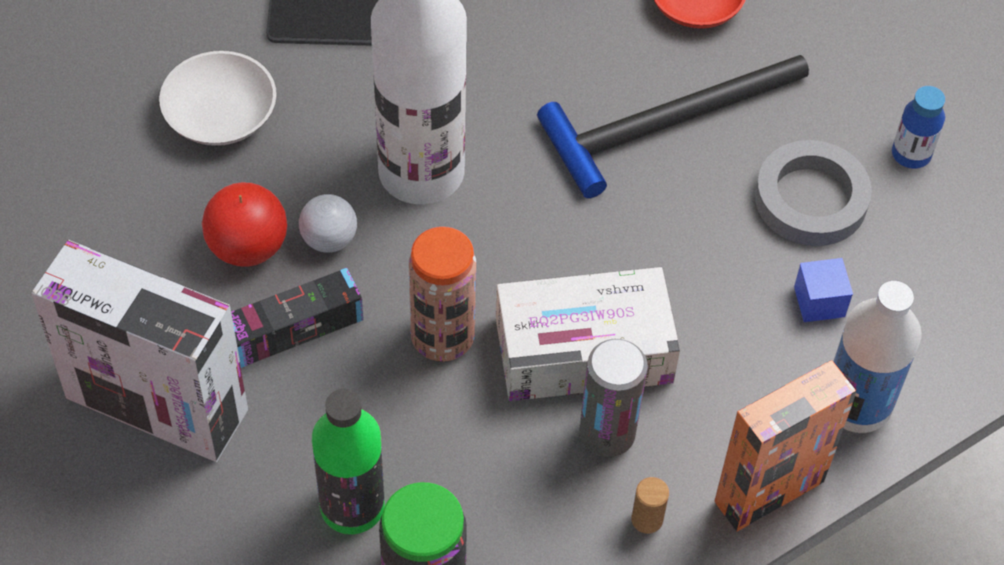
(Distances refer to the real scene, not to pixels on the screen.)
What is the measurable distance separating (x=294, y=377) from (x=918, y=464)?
59.2 cm

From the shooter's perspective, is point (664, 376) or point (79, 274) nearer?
point (79, 274)

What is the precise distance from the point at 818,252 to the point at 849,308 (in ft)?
0.232

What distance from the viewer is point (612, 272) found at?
1.860 m

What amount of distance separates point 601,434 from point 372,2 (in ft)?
1.936

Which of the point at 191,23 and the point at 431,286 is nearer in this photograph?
the point at 431,286

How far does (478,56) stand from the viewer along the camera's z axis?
2.077 metres

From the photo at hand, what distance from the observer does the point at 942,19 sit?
2.120 m

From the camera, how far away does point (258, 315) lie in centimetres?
184.5

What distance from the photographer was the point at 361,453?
5.444 feet

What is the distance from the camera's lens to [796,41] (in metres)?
2.098

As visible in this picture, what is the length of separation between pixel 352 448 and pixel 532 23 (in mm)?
636

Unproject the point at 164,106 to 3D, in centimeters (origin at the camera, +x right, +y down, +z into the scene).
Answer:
(-34.5, -18.0, 199.6)

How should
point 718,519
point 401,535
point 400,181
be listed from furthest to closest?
point 400,181, point 718,519, point 401,535

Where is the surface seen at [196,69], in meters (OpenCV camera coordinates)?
(-0.318, -0.221, 2.034)

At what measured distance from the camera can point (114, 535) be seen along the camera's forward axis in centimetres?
176.6

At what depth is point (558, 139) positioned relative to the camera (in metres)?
1.993
